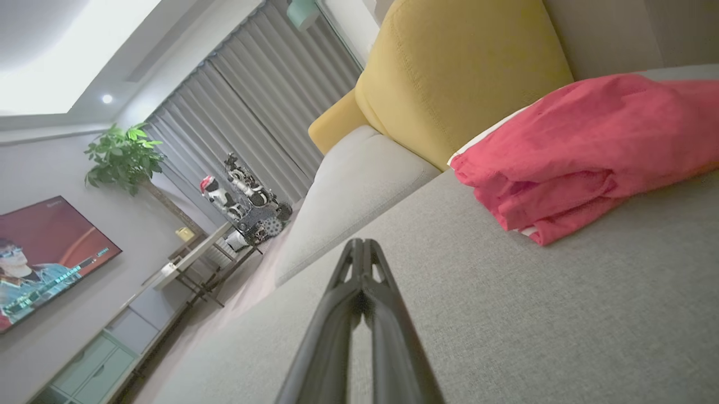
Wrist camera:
[request] Depth reading at point (176, 338)?
A) 1.04 meters
B) 1.57 meters
C) 2.37 meters
D) 3.57 meters
[reply] C)
[request] What depth would a depth sensor at the camera report for point (50, 193)?
A) 2.32 meters
B) 0.43 meters
C) 0.75 meters
D) 1.32 meters
[reply] A)
[request] What's the distance to point (283, 172) from the camera position?
A) 8.44 meters
B) 3.88 meters
[reply] B)
[request] Is point (387, 299) nearer the camera than point (611, 38) is?
A) Yes
B) No
[reply] A)
[request] Report the depth value at point (59, 140).
A) 4.85 meters
B) 2.67 meters
[reply] B)
[request] Measure the straight-line distance from point (176, 338) to point (59, 140).
A) 2.38 meters
B) 0.23 meters
C) 1.09 meters
D) 0.50 meters
[reply] A)
[request] What is the Euclidean distance between point (435, 119) and point (283, 172)?
A) 3.54 meters
B) 1.90 meters
[reply] A)
[request] How far away does point (435, 119) sit from the point where this was shot?
A) 0.39 meters
B) 1.38 meters
C) 0.60 meters
D) 0.91 meters
[reply] C)
